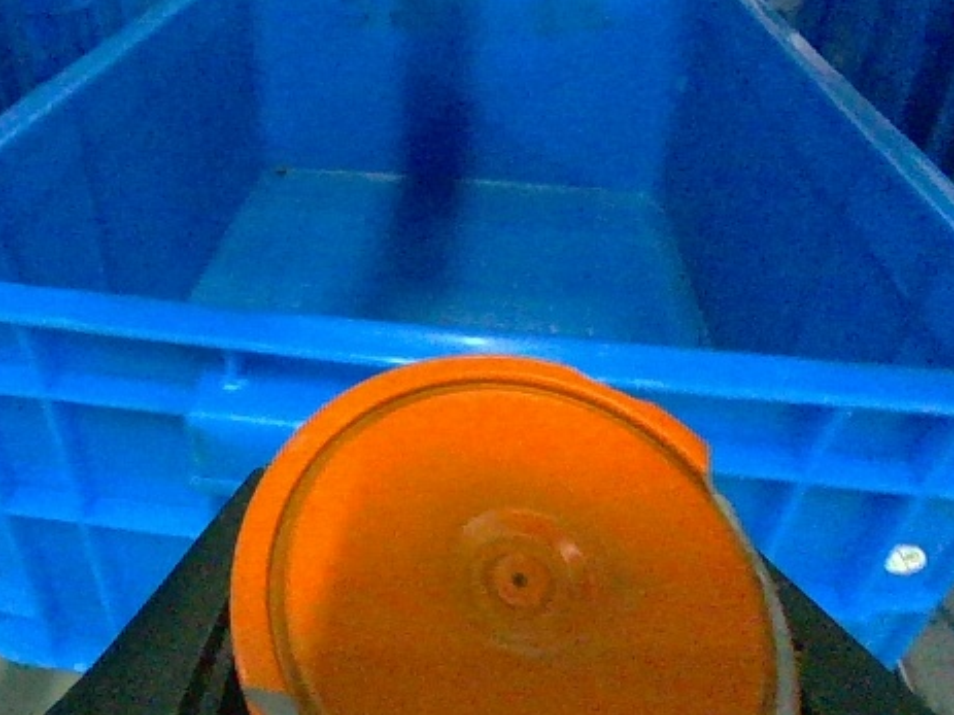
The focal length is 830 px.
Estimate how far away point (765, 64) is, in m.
0.41
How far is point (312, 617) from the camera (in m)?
0.06
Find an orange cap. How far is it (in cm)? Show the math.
Location: (497, 577)
Endpoints: (235, 565), (753, 565)
Span in the image = 753 - 235 = 518 px
Actual span ≈ 4.2 cm
Depth = focal length × actual span / span in the image = 830 × 4.2 / 518 = 6.7 cm
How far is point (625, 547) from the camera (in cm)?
6.8
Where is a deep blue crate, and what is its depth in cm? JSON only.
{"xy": [341, 167], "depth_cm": 63.1}
